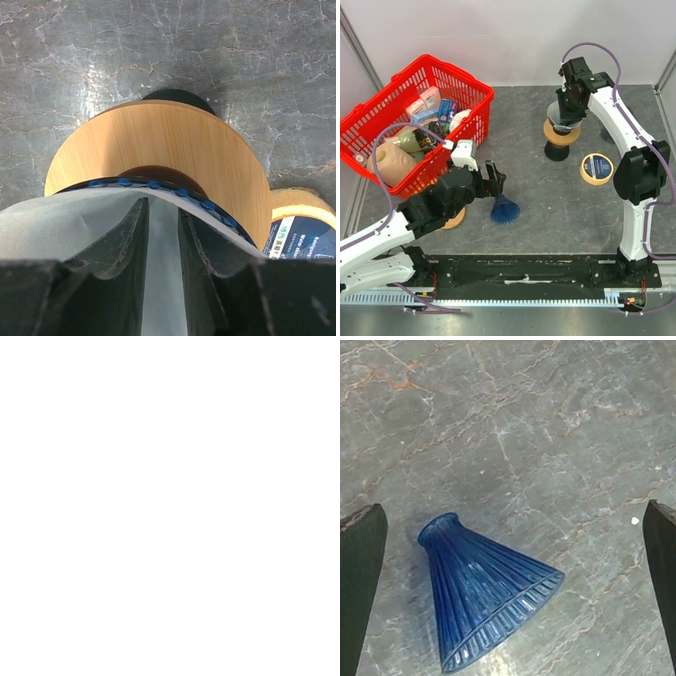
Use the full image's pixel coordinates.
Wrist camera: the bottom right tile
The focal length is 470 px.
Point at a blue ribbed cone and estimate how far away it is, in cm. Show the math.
Position in the image: (488, 593)
Opposite edges: (420, 531), (513, 633)
Span in the image = √((513 − 420)² + (633 − 531)²) = 138 px
Actual span ≈ 8.9 cm
Distance = focal length × actual span / span in the image = 470 × 8.9 / 138 = 30.3 cm
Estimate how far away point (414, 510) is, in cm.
33.3
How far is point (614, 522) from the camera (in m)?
0.39
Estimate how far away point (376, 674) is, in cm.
29.9
